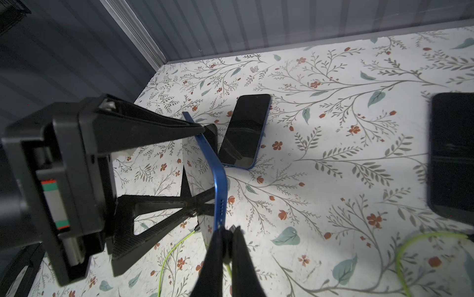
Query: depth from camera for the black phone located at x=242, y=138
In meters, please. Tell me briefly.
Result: The range from the camera to the black phone located at x=242, y=138 is 0.297m.
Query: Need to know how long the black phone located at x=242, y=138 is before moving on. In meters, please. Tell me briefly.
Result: A ruler laid along the black phone located at x=242, y=138 would read about 0.146m.
